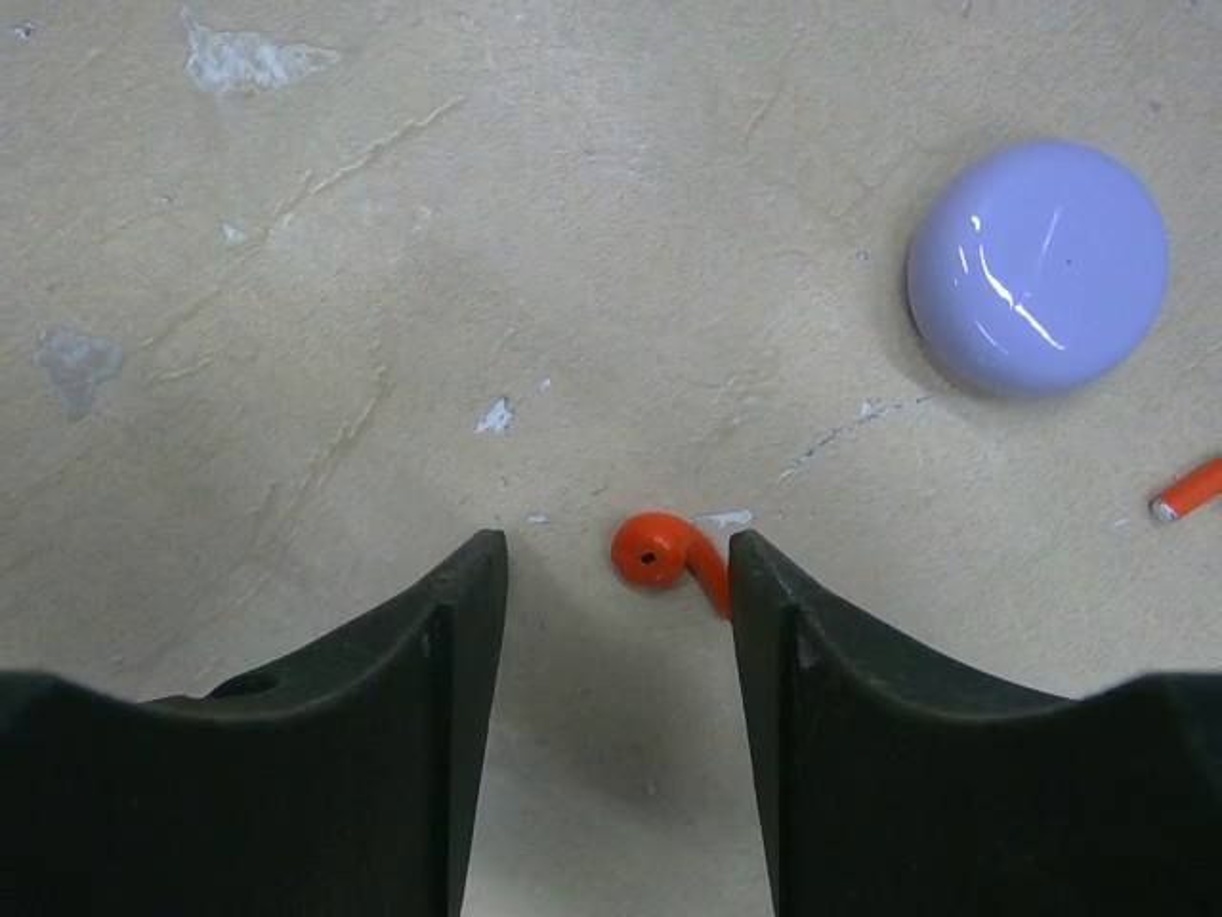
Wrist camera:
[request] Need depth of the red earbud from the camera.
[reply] 15.0 cm
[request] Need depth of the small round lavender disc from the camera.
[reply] 14.0 cm
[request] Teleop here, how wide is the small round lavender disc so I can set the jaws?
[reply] 4.9 cm
